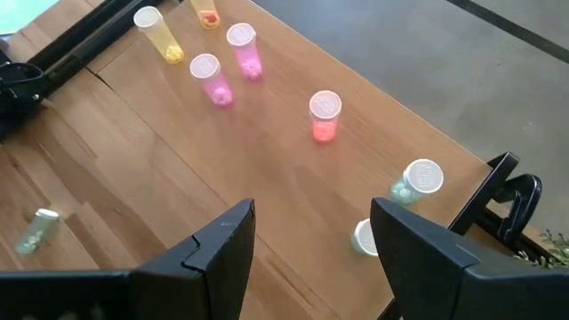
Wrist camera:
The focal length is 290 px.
Operator: If this photo were flipped left-to-right, would the white cap @ [423, 177] appear to the right or left of the pink medicine bottle @ [324, 103]?
[A] right
[B] left
Robot: [B] left
Operator: Is it wrong to say the white cap @ [423, 177] isn't to the right of the pink medicine bottle @ [324, 103]?
[A] no
[B] yes
Robot: [B] yes
